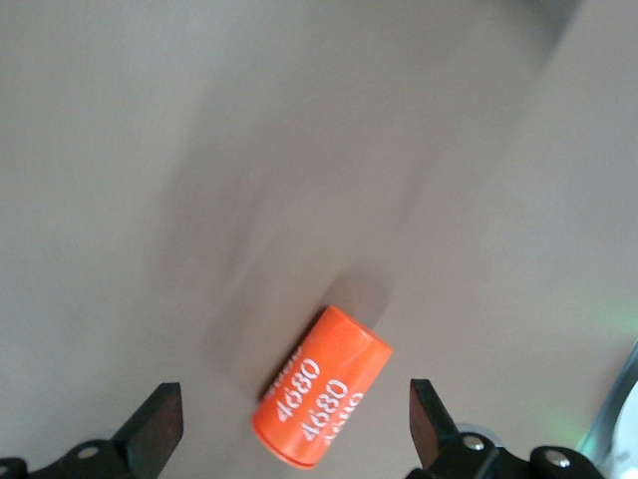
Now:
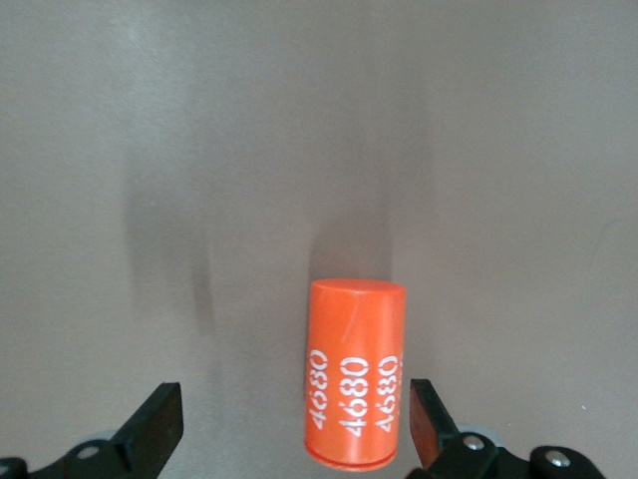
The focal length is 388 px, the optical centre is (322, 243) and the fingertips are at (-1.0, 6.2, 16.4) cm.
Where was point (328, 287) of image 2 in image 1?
[349, 321]
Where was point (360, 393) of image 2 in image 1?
[329, 409]
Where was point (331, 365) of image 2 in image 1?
[320, 379]
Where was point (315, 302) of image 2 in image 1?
[330, 326]
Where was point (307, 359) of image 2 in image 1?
[296, 363]
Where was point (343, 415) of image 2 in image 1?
[306, 419]
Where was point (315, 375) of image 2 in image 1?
[300, 379]
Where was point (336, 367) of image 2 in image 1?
[323, 382]
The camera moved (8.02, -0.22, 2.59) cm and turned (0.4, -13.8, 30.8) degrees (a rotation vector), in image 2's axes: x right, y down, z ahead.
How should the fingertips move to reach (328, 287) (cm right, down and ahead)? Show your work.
Same point in image 1: (349, 321)
Lens distortion: small
Without the rotation = (349, 321) rotated by (-0.4, 13.8, -30.8) degrees = (482, 276)
Shift in x = 482 - 328 = 154 px
Pixels from centre = 482 - 322 = 160 px
Depth = (focal length * move right - pixels from centre * move ahead) / shift = (388 * 8.02 - 160 * 2.59) / 154 = (3111.76 - 414.4) / 154 = 2697.36 / 154 = 17.5 cm
Right of the camera = (x - centre x) * depth / focal length = (328 - 322) * 17.5 / 388 = 0.3 cm
Down from the camera = (y - centre y) * depth / focal length = (287 - 243) * 17.5 / 388 = 2.0 cm
From the fingertips = (right, down, depth) - fingertips = (0.3, 2.0, 17.5) - (-1.0, 6.2, 16.4) = (1.3, -4.2, 1.1) cm
Between the fingers? no
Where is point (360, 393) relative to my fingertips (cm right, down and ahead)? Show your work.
Same point in image 1: (329, 409)
Lens distortion: small
Without the rotation = (329, 409) rotated by (-0.4, 13.8, -30.8) degrees = (513, 368)
Shift in x = 513 - 360 = 153 px
Pixels from centre = 513 - 322 = 191 px
Depth = (focal length * move right - pixels from centre * move ahead) / shift = (388 * 8.02 - 191 * 2.59) / 153 = (3111.76 - 494.69) / 153 = 2617.07 / 153 = 17.1 cm
Right of the camera = (x - centre x) * depth / focal length = (360 - 322) * 17.1 / 388 = 1.7 cm
Down from the camera = (y - centre y) * depth / focal length = (393 - 243) * 17.1 / 388 = 6.6 cm
From the fingertips = (right, down, depth) - fingertips = (1.7, 6.6, 17.1) - (-1.0, 6.2, 16.4) = (2.7, 0.4, 0.7) cm
Between the fingers? maybe
